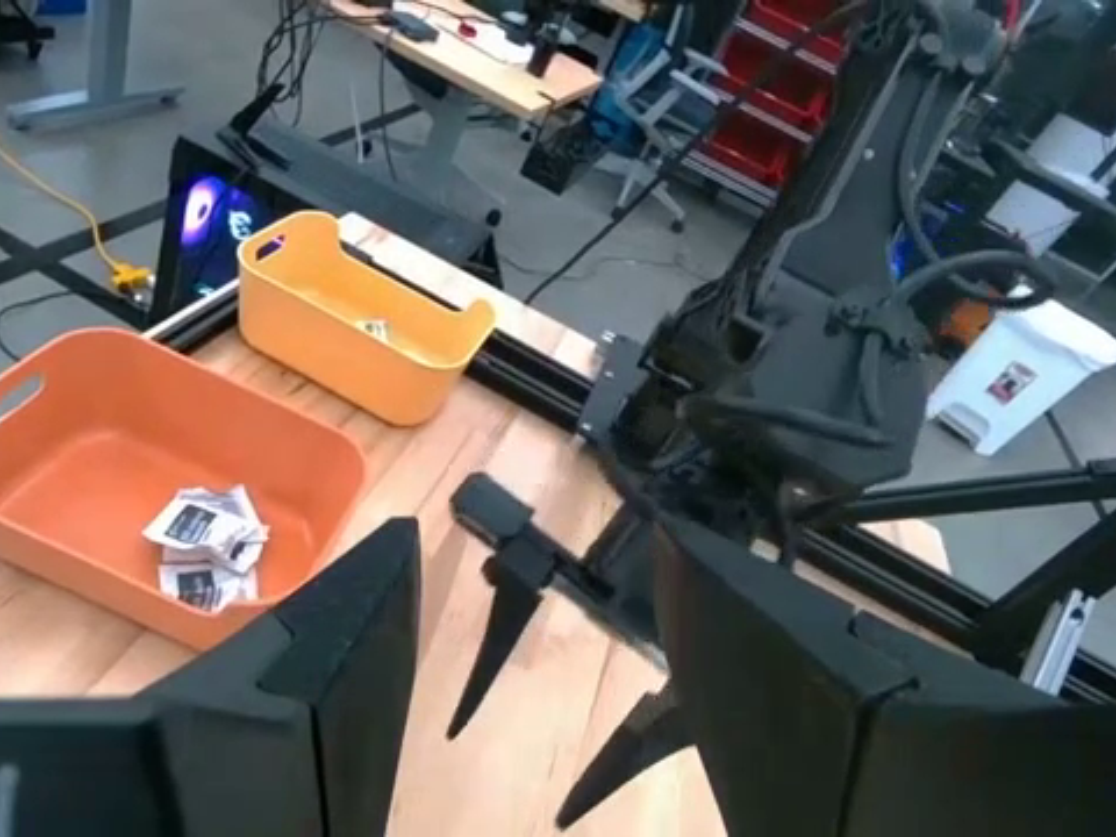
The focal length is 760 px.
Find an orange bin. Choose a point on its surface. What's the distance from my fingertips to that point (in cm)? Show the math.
Where the fingertips would meet: pixel (543, 556), depth: about 11.0 cm
Orange bin: pixel (108, 426), depth: about 49.0 cm
Ahead = object depth - fingertip depth = 49.0 - 11.0 = 38.0 cm
Right of the fingertips: about -24.9 cm
Down from the fingertips: about -1.8 cm
Total distance = sqrt(ahead^2 + right^2 + down^2) = sqrt(38.0^2 + (-24.9)^2 + (-1.8)^2) = 45.5 cm
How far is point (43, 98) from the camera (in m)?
2.48
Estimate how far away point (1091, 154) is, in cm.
321.0
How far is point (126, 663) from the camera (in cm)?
39.7
